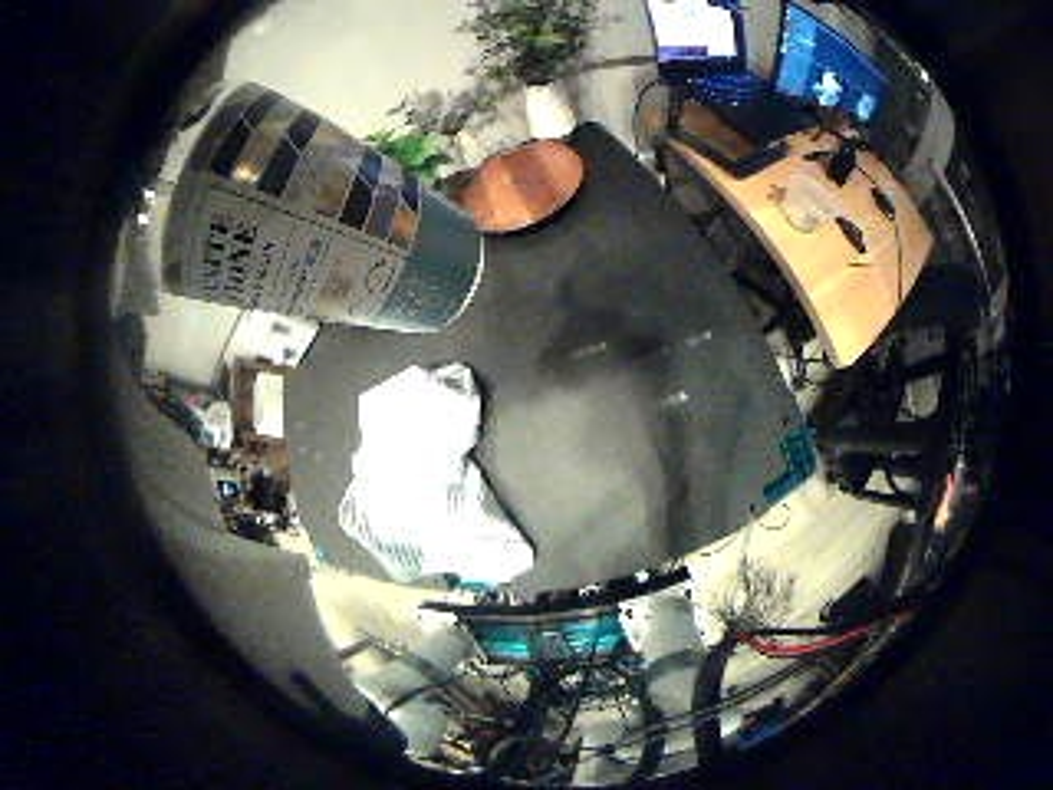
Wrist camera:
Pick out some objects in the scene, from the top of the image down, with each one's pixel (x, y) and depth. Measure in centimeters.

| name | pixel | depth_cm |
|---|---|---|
| white plant pot | [468, 146] | 44.7 |
| green potted plant | [419, 153] | 32.2 |

